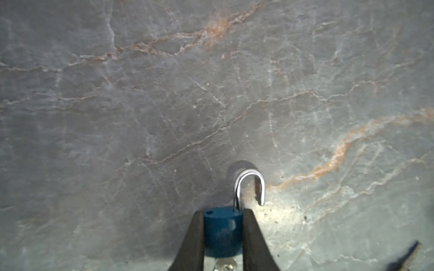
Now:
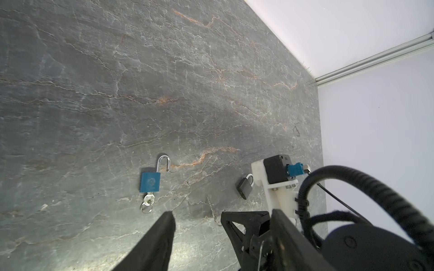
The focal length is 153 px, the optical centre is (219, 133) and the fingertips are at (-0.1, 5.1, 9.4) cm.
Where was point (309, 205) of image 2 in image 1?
out of view
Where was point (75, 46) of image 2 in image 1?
out of view
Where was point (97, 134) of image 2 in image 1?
[102, 148]
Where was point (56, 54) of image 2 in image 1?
out of view
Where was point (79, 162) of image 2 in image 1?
[90, 205]
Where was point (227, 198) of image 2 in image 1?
[417, 244]
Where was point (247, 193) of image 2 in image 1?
out of view
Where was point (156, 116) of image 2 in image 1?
[209, 75]
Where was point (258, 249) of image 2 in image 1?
out of view
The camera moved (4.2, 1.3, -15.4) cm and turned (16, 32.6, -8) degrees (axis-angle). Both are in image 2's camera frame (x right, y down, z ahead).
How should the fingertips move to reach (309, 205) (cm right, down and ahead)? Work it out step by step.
Match in image 1: out of view, so can't triangulate
Depth by eye: about 15.6 cm
Right of the camera: about 9.1 cm
Down from the camera: about 6.9 cm
Offset = (right, down, depth) - fingertips = (9.1, 6.9, 15.6) - (-0.1, 5.1, 9.4) = (9.2, 1.8, 6.2) cm
Between the fingers? no
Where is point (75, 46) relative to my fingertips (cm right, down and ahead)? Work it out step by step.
Match in image 1: out of view, so can't triangulate
Depth by eye: about 18.8 cm
Right of the camera: about -17.9 cm
Down from the camera: about -10.0 cm
Offset = (right, down, depth) - fingertips = (-17.9, -10.0, 18.8) - (-0.1, 5.1, 9.4) = (-17.8, -15.1, 9.4) cm
Between the fingers? no
